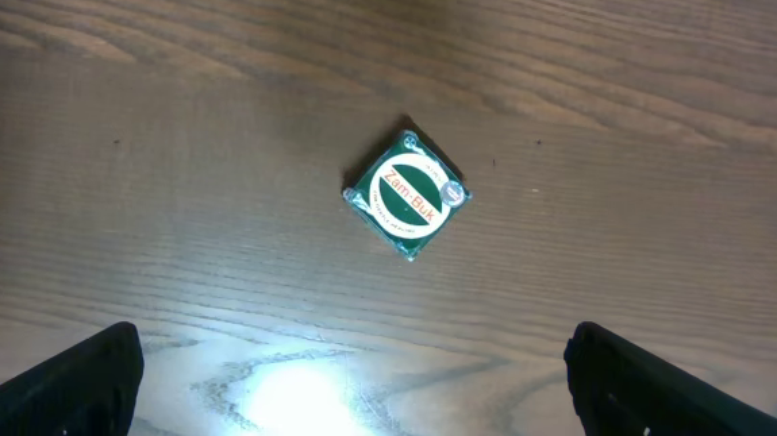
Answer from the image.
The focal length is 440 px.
### open gripper how much for the teal packet seen at (410,193)?
6.1 cm.

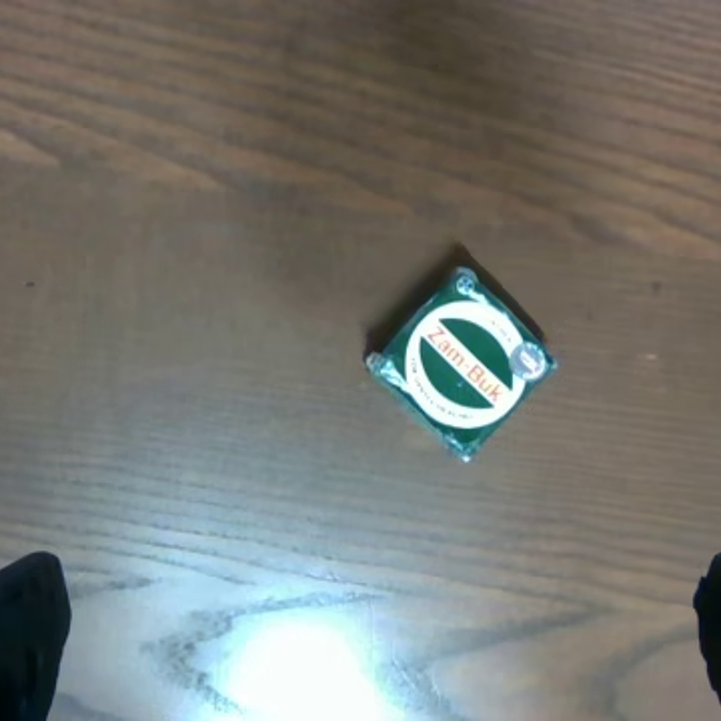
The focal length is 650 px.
### open gripper how much for the green Zam-Buk tin seen at (465,361)?
6.2 cm.

